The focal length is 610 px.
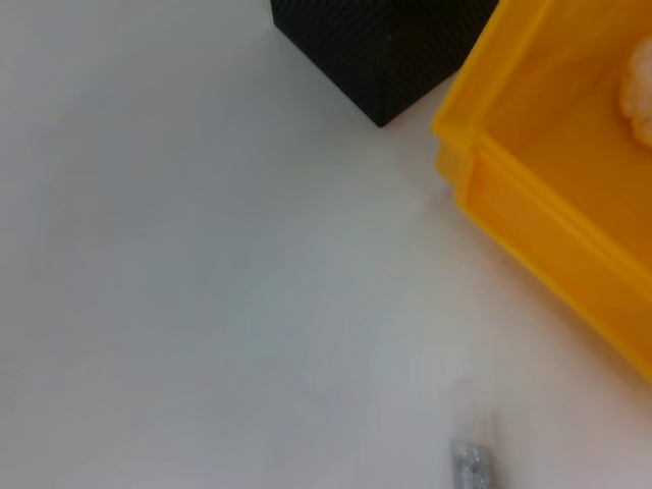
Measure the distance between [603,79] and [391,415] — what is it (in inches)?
6.10

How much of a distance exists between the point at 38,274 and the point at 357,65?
0.142 meters

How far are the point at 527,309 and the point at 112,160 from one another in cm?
17.0

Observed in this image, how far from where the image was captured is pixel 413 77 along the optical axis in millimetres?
234

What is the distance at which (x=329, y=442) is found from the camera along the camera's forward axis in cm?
20.8

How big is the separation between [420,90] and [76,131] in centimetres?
14.0

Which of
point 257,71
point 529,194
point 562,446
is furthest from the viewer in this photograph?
point 257,71

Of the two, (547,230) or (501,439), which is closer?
(547,230)

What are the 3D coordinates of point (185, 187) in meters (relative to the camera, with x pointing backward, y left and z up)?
(-0.244, 0.058, 0.023)

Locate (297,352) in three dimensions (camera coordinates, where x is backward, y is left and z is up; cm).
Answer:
(-21.9, 1.2, -3.8)

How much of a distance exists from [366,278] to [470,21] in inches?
4.02

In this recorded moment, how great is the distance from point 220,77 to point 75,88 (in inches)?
2.40

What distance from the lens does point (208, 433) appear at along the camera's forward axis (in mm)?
210

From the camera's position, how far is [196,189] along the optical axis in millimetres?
243

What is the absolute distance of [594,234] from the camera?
0.169m

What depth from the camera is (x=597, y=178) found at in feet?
0.771

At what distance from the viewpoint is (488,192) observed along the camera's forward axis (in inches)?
7.49

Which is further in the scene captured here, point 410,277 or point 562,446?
point 410,277

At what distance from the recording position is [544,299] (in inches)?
8.79

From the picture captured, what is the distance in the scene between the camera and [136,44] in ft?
0.885

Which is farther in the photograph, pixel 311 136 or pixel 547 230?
pixel 311 136

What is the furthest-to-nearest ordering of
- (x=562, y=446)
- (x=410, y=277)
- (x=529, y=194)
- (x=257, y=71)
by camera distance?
(x=257, y=71)
(x=410, y=277)
(x=562, y=446)
(x=529, y=194)

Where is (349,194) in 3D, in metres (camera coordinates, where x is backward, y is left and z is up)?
(-0.240, -0.007, 0.020)
